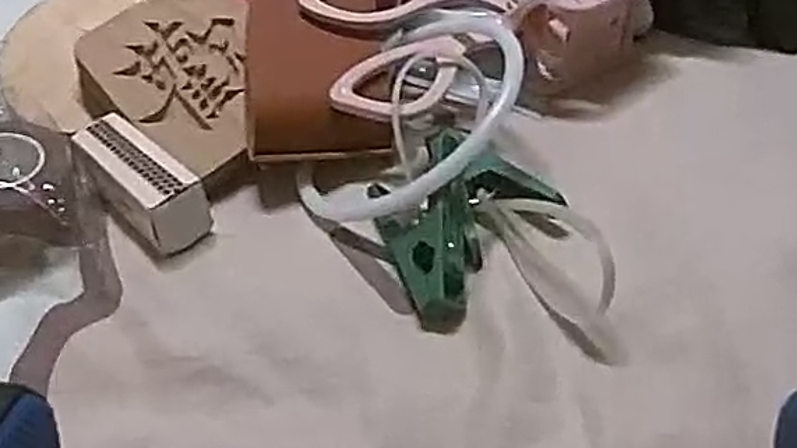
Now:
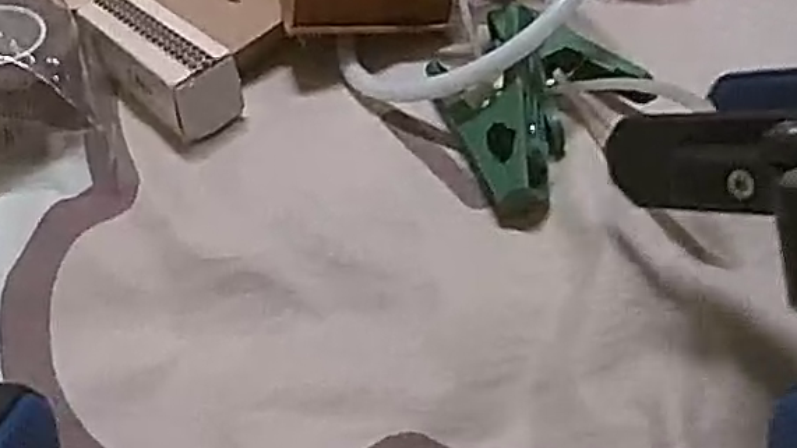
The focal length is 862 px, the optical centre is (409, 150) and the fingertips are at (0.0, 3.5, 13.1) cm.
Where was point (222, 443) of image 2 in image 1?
out of view
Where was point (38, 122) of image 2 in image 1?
[37, 238]
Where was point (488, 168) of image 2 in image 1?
[413, 280]
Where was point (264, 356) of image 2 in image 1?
[223, 434]
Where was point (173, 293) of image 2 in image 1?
[149, 382]
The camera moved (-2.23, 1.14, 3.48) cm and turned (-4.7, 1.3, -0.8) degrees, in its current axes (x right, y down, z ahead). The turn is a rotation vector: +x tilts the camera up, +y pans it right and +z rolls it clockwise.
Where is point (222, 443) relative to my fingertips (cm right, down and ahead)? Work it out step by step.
Match in image 1: out of view, so can't triangulate
Depth ~ 15.2 cm
Right of the camera ~ -3.5 cm
Down from the camera ~ 5.5 cm
From the fingertips = (right, down, depth) - fingertips = (-3.5, 5.5, 15.2) - (0.0, 3.5, 13.1) = (-3.5, 2.0, 2.1) cm
Would closing now pinch that exact spot? no
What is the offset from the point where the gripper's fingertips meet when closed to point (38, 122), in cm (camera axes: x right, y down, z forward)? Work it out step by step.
Match in image 1: (37, 238)
Lens distortion: too large to triangulate
Depth ~ 20.1 cm
Right of the camera ~ -9.3 cm
Down from the camera ~ -0.7 cm
From the fingertips = (right, down, depth) - fingertips = (-9.3, -0.7, 20.1) - (0.0, 3.5, 13.1) = (-9.3, -4.2, 7.0) cm
Would closing now pinch that exact spot? no
